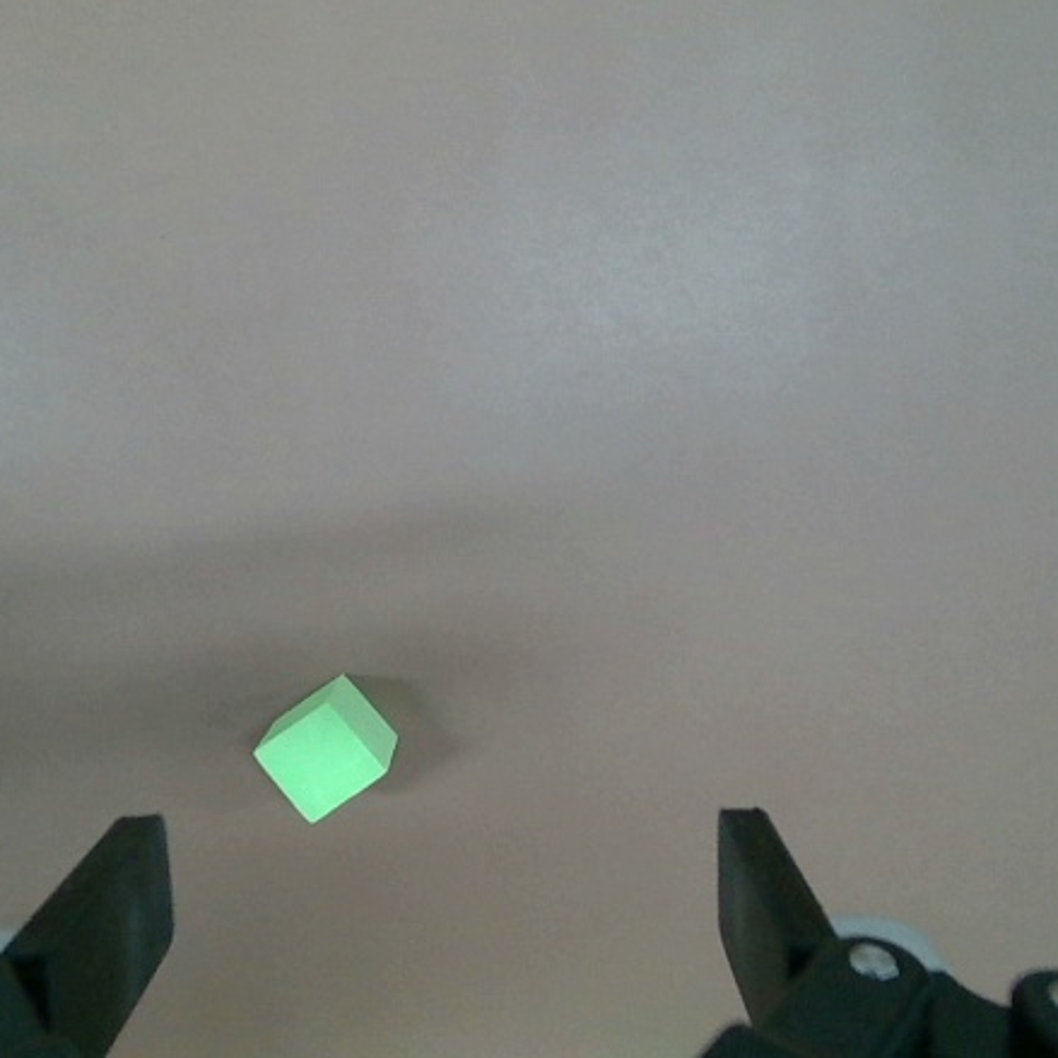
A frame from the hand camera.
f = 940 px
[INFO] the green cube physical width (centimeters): 7.4
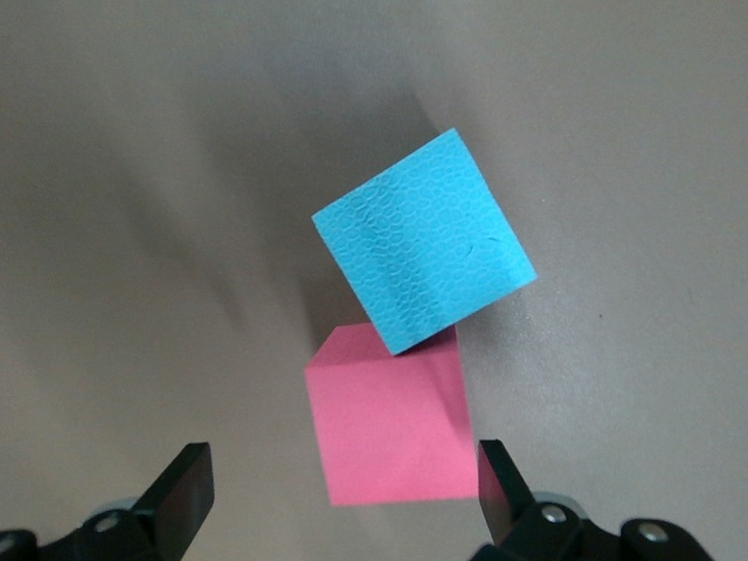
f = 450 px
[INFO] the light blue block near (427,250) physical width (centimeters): 5.7
